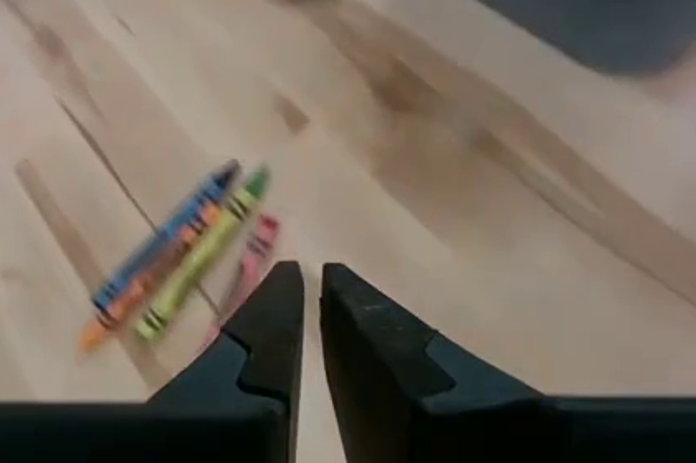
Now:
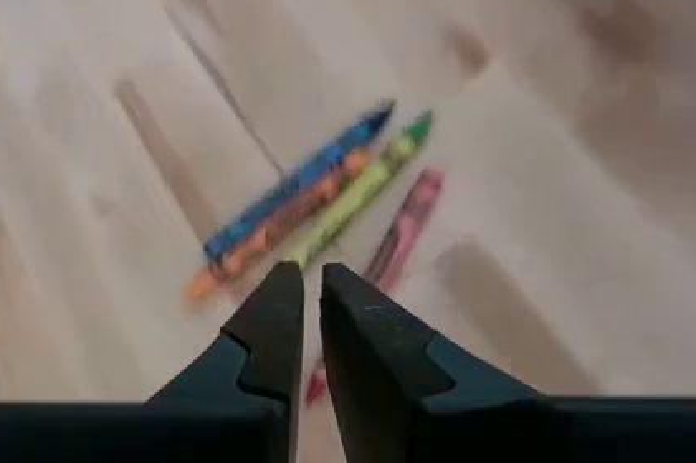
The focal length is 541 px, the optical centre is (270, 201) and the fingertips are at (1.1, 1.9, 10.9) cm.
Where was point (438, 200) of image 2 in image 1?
[277, 239]
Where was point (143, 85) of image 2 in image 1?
[38, 163]
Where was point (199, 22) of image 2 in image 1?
[83, 106]
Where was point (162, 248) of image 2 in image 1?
[60, 306]
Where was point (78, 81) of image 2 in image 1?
out of view
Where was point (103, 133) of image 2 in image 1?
[7, 209]
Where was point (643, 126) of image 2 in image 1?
[421, 164]
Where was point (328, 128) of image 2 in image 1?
[187, 187]
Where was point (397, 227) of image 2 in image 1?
[246, 266]
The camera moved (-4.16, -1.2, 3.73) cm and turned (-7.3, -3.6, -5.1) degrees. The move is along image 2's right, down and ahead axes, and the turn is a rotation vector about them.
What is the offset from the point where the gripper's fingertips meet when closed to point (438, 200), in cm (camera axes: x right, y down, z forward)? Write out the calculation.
Same point in image 1: (277, 239)
Lens distortion: small
Without the rotation = (277, 239) rotated by (7.3, 3.6, 5.1) degrees = (311, 172)
Disparity in x = 311 - 438 = -127 px
Pixels from centre = 311 - 270 = 41 px
Depth = (focal length · move right - pixels from centre · move ahead) / disparity = (541 · (-4.16) - 41 · 3.73) / (-127) = (-2250.56 - 152.93) / (-127) = -2403.49 / (-127) = 18.9 cm
Right of the camera = (x - centre x) · depth / focal length = (438 - 270) · 18.9 / 541 = 5.9 cm
Down from the camera = (y - centre y) · depth / focal length = (200 - 201) · 18.9 / 541 = 0.0 cm
From the fingertips = (right, down, depth) - fingertips = (5.9, 0.0, 18.9) - (1.1, 1.9, 10.9) = (4.8, -1.9, 8.0) cm
Between the fingers? no
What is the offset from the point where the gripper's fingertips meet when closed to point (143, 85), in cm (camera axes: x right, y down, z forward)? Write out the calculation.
Same point in image 1: (38, 163)
Lens distortion: small
Without the rotation = (38, 163) rotated by (7.3, 3.6, 5.1) degrees = (80, 76)
Disparity in x = 80 - 143 = -63 px
Pixels from centre = 80 - 270 = -190 px
Depth = (focal length · move right - pixels from centre · move ahead) / disparity = (541 · (-4.16) - (-190) · 3.73) / (-63) = (-2250.56 - (-708.7)) / (-63) = -1541.86 / (-63) = 24.5 cm
Right of the camera = (x - centre x) · depth / focal length = (143 - 270) · 24.5 / 541 = -5.8 cm
Down from the camera = (y - centre y) · depth / focal length = (85 - 201) · 24.5 / 541 = -5.3 cm
From the fingertips = (right, down, depth) - fingertips = (-5.8, -5.3, 24.5) - (1.1, 1.9, 10.9) = (-6.9, -7.2, 13.6) cm
Between the fingers? no
